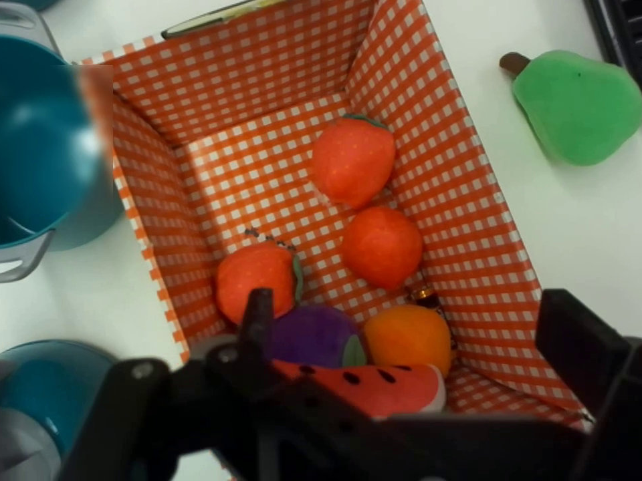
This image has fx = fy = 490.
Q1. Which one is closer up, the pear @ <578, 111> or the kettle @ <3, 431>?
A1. The kettle.

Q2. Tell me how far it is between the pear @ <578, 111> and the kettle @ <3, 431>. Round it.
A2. Roughly 0.37 m.

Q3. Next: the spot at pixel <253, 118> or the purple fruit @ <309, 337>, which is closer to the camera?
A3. The purple fruit @ <309, 337>.

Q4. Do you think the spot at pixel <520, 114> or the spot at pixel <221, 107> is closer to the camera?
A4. The spot at pixel <221, 107>.

